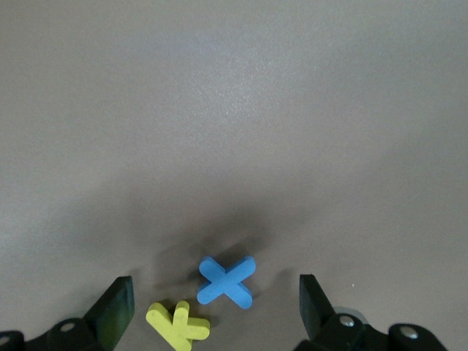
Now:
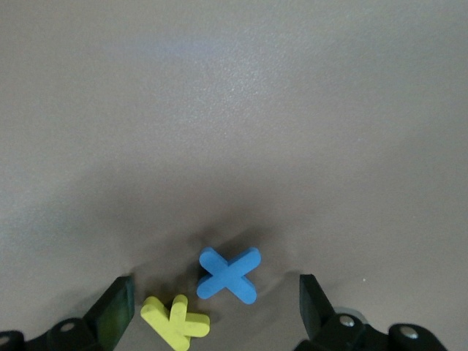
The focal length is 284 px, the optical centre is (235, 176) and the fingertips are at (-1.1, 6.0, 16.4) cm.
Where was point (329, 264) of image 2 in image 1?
[327, 265]
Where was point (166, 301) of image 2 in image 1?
[169, 307]
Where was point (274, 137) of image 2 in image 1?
[275, 142]
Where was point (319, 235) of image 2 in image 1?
[317, 238]
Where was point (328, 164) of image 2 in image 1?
[327, 170]
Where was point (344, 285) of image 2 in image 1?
[342, 286]
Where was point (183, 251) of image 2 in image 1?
[185, 260]
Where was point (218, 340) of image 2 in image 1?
[218, 343]
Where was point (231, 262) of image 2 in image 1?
[229, 270]
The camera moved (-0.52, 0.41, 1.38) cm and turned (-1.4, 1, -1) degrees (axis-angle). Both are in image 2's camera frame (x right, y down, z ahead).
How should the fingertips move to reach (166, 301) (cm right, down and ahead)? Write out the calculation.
Match in image 1: (169, 307)
Lens distortion: small
With the camera's turn undone = (169, 307) rotated by (1.4, -1, 1) degrees = (162, 298)
Shift in x = 162 − 166 = -4 px, too small to triangulate
Estimated depth ≈ 15.1 cm
Right of the camera = (x − centre x) × depth / focal length = (166 − 235) × 15.1 / 284 = -3.7 cm
Down from the camera = (y − centre y) × depth / focal length = (301 − 176) × 15.1 / 284 = 6.6 cm
From the fingertips = (right, down, depth) − fingertips = (-3.7, 6.6, 15.1) − (-1.1, 6.0, 16.4) = (-2.6, 0.6, -1.3) cm
Would the fingertips close on that exact spot? maybe
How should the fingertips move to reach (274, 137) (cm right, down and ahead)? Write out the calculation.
Match in image 1: (275, 142)
Lens distortion: small
With the camera's turn undone = (275, 142) rotated by (1.4, -1, 1) degrees = (271, 136)
Shift in x = 271 − 274 = -3 px, too small to triangulate
Estimated depth ≈ 14.5 cm
Right of the camera = (x − centre x) × depth / focal length = (274 − 235) × 14.5 / 284 = 2.0 cm
Down from the camera = (y − centre y) × depth / focal length = (137 − 176) × 14.5 / 284 = -2.0 cm
From the fingertips = (right, down, depth) − fingertips = (2.0, -2.0, 14.5) − (-1.1, 6.0, 16.4) = (3.1, -8.0, -1.9) cm
Would the fingertips close on that exact spot? no
